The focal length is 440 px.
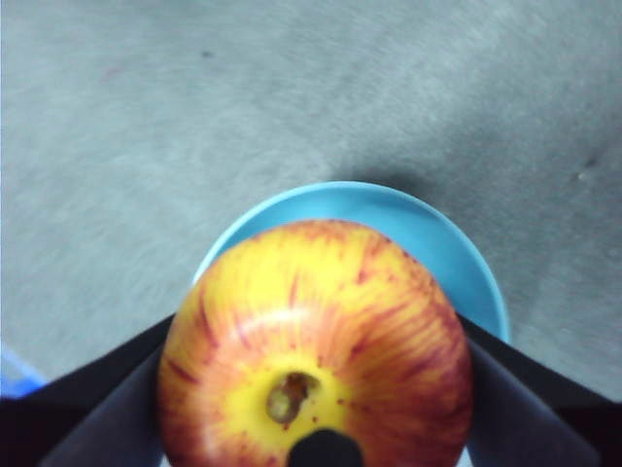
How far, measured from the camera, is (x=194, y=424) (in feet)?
0.274

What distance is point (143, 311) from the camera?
0.225 meters

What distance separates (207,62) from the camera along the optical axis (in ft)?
0.733

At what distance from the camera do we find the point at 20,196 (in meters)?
0.229

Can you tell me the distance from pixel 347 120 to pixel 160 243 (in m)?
0.114

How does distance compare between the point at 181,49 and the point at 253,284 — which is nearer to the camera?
the point at 253,284

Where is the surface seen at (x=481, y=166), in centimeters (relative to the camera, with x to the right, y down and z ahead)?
(8.0, -3.2, 21.6)

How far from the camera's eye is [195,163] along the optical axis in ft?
0.734

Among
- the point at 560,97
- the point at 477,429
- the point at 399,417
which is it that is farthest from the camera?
the point at 560,97

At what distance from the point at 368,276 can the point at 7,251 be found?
22.4cm

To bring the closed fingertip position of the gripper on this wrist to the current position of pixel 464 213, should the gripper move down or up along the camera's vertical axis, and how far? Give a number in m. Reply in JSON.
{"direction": "up", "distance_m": 0.035}

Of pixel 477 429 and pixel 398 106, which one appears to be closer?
pixel 477 429

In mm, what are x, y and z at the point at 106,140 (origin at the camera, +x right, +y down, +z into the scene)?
(-109, -47, 226)

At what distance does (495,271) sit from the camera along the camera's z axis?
0.215 meters

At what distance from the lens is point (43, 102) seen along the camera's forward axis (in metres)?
0.228

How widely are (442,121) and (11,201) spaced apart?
225 millimetres

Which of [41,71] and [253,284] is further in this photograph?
[41,71]

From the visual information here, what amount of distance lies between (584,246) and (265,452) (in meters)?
0.193

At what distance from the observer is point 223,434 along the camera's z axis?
82mm

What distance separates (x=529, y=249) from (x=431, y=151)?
0.221 ft

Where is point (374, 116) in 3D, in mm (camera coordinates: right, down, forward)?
(28, -58, 219)

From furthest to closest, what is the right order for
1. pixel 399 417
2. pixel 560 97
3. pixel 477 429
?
pixel 560 97 → pixel 477 429 → pixel 399 417

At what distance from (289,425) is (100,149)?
0.195 meters

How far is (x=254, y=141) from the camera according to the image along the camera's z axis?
0.222 meters

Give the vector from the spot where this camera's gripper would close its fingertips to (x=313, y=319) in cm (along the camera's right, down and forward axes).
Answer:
(-0.1, -0.9, -5.1)

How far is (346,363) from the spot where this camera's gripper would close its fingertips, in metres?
0.051

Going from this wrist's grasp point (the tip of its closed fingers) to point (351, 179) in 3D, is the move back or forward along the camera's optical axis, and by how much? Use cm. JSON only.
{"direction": "forward", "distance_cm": 8.6}
